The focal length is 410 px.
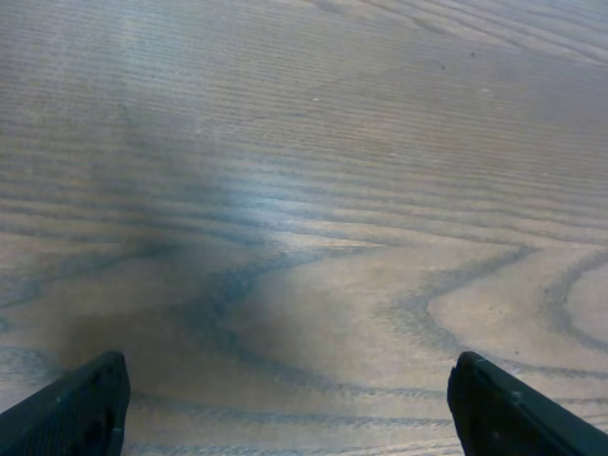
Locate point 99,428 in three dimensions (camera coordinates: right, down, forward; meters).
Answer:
(-0.043, 0.042, 0.084)

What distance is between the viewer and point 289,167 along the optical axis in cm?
23.0

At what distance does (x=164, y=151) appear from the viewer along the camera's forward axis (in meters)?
0.21

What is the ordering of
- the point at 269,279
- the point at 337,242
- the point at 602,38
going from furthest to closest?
the point at 602,38, the point at 337,242, the point at 269,279

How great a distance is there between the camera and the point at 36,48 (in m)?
0.21

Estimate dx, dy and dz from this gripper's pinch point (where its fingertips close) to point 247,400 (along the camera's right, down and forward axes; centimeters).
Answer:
(-2.0, 4.1, 8.2)

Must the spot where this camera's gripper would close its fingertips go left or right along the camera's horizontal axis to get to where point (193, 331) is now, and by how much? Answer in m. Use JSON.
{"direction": "left", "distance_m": 0.044}

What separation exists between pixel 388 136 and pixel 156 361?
18.8cm

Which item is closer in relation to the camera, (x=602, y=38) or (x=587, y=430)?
(x=587, y=430)

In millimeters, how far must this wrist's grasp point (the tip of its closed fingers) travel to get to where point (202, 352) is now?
95

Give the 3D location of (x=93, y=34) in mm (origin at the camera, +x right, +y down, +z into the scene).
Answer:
(-117, -107, 222)

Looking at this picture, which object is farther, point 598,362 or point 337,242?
point 598,362

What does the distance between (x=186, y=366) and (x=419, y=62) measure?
0.26 metres

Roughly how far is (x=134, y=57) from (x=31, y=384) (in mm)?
172

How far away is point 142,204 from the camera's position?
0.20m

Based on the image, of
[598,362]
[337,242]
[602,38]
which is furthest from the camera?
[602,38]

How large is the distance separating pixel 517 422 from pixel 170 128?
0.20 meters

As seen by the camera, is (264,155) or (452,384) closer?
(452,384)

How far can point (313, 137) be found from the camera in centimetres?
24.4

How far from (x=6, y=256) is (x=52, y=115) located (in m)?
0.07

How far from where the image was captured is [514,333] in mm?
237

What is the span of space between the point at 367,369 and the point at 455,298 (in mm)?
69

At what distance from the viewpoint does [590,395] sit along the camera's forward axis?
237mm

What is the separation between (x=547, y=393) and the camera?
0.23 meters

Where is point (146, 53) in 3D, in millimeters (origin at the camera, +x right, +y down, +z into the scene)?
(-90, -99, 229)

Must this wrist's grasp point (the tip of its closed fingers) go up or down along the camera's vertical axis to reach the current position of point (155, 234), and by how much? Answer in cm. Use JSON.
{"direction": "up", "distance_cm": 3.1}

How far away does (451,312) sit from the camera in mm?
229
